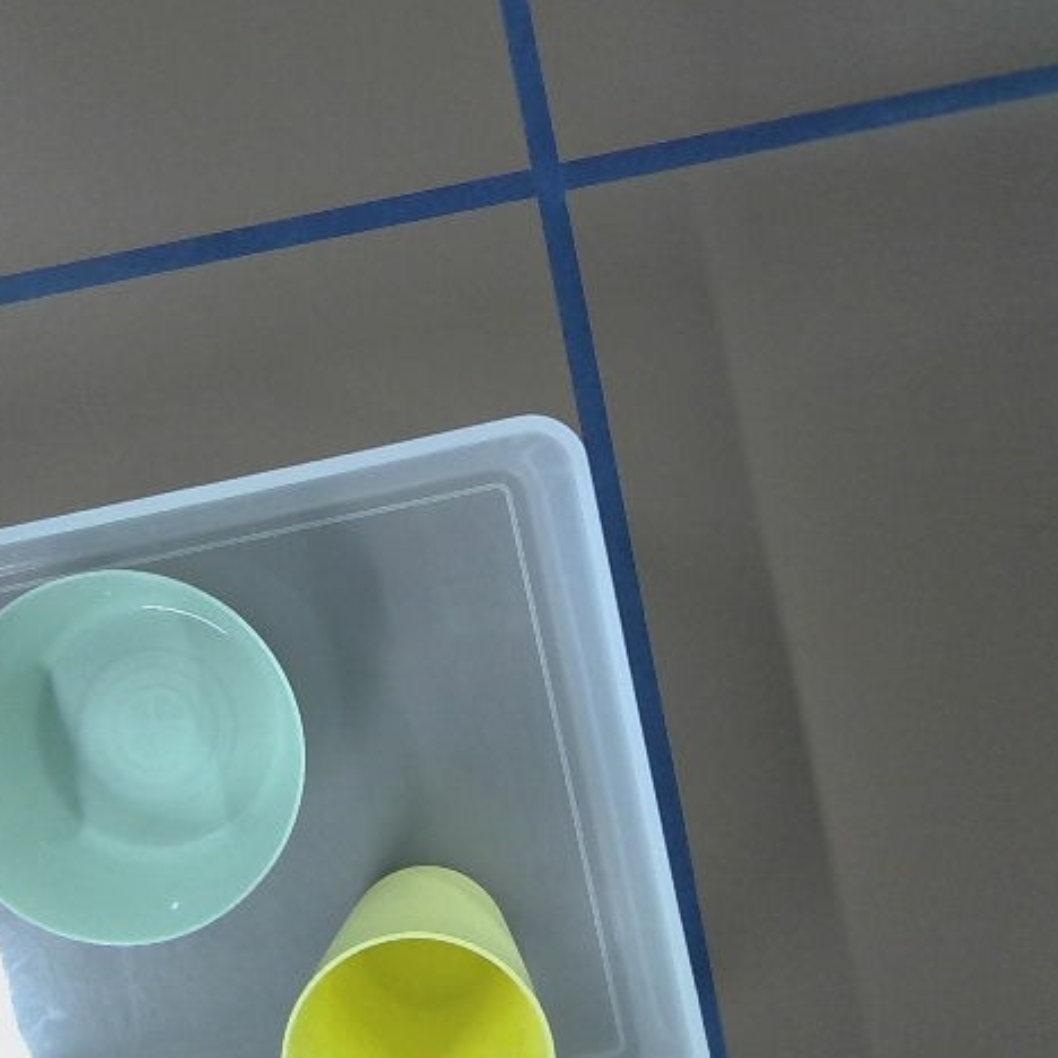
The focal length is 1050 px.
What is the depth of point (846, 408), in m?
0.37
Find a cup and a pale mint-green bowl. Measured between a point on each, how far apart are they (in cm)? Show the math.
Cup: pixel (421, 977), depth ≈ 36.1 cm
Pale mint-green bowl: pixel (118, 729), depth ≈ 37.3 cm
Gap in the image plane ≈ 13.6 cm
Depth gap = 37.3 - 36.1 = 1.2 cm
Straight-line distance = sqrt(gap in the image plane^2 + depth gap^2) = sqrt(13.6^2 + 1.2^2) = 13.7 cm
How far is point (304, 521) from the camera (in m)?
0.37
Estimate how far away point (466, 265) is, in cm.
36.9
